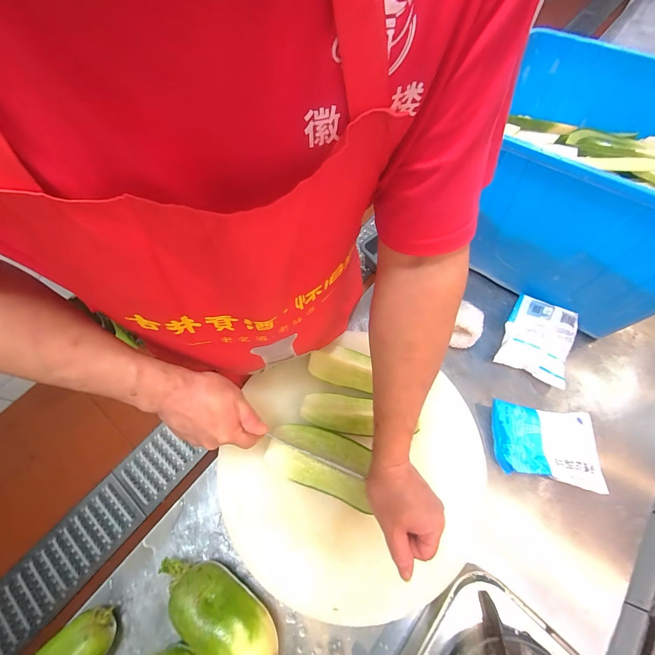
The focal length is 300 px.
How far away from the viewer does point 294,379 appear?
52.9 centimetres

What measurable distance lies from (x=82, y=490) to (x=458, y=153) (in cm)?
181.2

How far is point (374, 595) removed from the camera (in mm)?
407

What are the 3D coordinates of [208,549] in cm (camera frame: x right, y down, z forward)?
(-18.7, 35.0, 47.6)

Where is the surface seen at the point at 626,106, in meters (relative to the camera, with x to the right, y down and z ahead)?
(0.556, -0.412, 0.561)

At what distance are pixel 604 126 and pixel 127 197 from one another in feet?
2.76

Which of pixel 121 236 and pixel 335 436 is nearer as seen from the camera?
pixel 121 236

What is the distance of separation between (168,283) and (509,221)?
565mm

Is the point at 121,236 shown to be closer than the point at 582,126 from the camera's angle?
Yes

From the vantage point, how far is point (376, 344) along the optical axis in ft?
1.14

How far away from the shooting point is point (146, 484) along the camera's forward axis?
1.22 meters

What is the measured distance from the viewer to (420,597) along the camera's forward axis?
0.41m

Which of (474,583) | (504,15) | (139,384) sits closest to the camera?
(504,15)

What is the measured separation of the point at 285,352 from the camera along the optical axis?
0.39 meters

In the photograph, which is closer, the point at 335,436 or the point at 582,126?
the point at 335,436

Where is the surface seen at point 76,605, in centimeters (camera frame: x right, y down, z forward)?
(-88.7, 98.1, 106.4)

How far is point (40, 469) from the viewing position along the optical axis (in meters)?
1.27

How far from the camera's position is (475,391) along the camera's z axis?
0.56m

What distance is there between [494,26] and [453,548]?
1.840 feet

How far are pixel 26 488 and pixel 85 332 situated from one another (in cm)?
153.7

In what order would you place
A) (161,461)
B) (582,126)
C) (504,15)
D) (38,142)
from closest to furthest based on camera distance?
(38,142)
(504,15)
(582,126)
(161,461)

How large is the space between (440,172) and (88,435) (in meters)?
1.82

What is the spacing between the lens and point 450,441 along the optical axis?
0.51 metres
